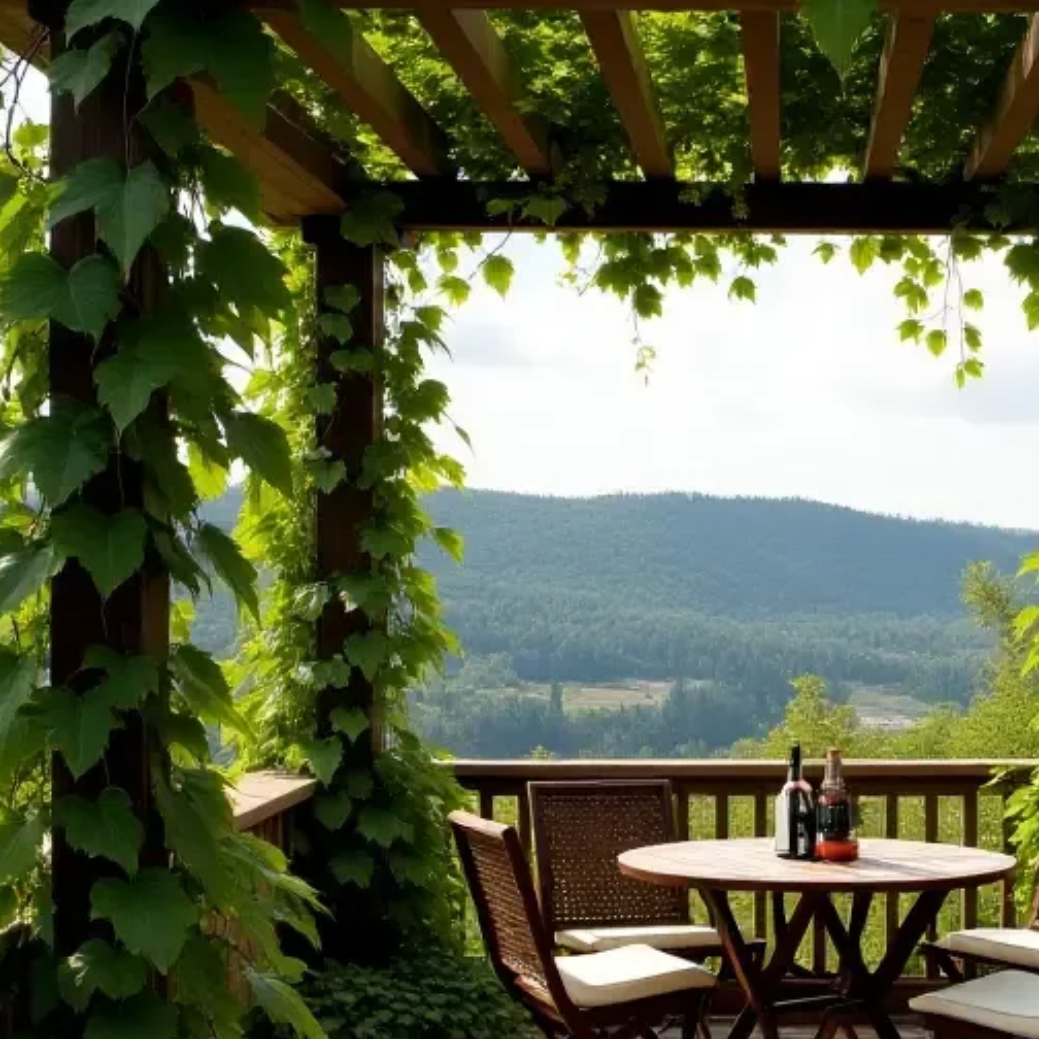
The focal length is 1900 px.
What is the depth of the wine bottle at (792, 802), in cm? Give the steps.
Edge pixels: (797, 743), (794, 859)
Real size: about 32.2 cm
Size in the image = sqrt((797 - 794)^2 + (859 - 743)^2) = 116 px
Depth = focal length * real size / size in the image = 1900 * 32.2 / 116 = 527.4 cm
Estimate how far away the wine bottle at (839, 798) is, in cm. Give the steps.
Edge pixels: (837, 749), (837, 863)
Real size: about 31.7 cm
Size in the image = 863 - 749 = 114 px
Depth = focal length * real size / size in the image = 1900 * 31.7 / 114 = 528.3 cm
